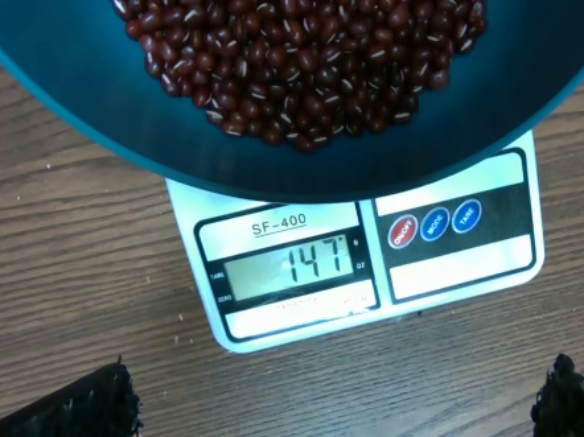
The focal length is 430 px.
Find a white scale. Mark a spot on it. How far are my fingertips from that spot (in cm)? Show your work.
Where the fingertips would meet: at (342, 390), depth ~ 9.5 cm
White scale: at (311, 269), depth ~ 18.4 cm
Ahead = object depth - fingertip depth = 18.4 - 9.5 = 8.9 cm
Right of the fingertips ~ -1.4 cm
Down from the fingertips ~ -2.0 cm
Total distance = sqrt(ahead**2 + right**2 + down**2) = sqrt(8.9**2 + (-1.4)**2 + (-2.0)**2) = 9.2 cm
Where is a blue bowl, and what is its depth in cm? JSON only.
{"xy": [61, 44], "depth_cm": 10.9}
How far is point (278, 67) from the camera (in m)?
0.14
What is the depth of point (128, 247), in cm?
19.4
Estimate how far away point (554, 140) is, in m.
0.20
